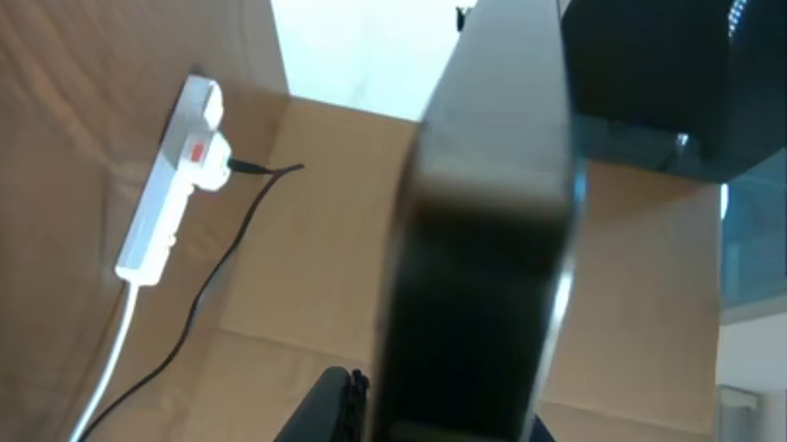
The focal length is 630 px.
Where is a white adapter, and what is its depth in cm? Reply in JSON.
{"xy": [192, 157], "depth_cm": 57.9}
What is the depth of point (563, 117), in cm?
6.3
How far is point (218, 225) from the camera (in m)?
0.853
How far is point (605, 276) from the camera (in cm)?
105.0
